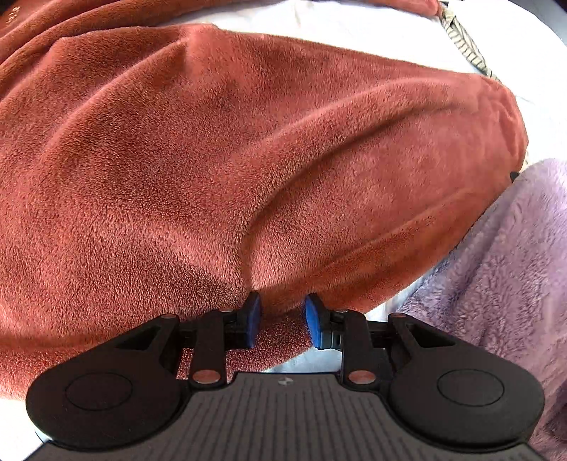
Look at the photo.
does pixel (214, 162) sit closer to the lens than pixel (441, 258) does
Yes.

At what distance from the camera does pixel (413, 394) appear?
~50 mm.

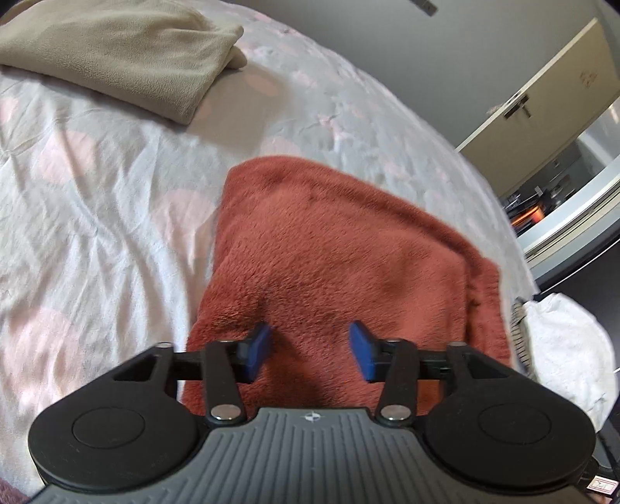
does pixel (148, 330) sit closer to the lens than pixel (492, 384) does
No.

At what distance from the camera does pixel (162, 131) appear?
~267 mm.

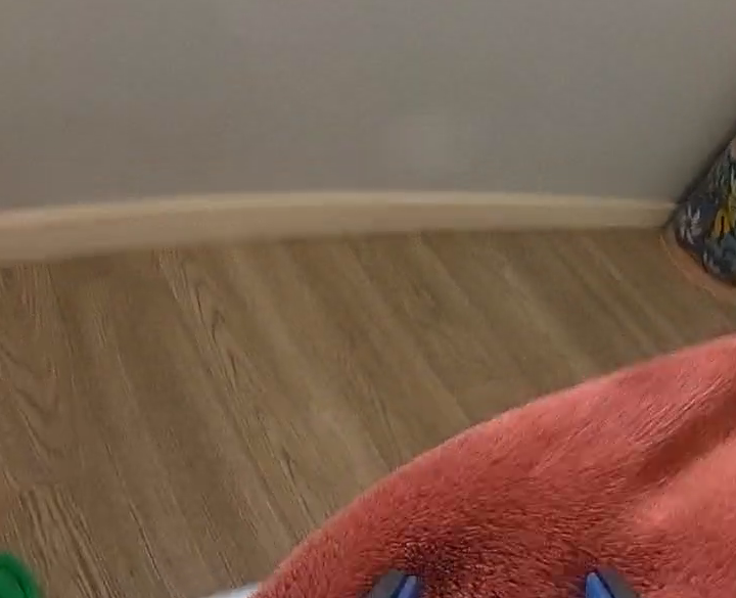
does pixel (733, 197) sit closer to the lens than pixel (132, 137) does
No.

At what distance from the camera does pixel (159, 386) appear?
~886 mm.

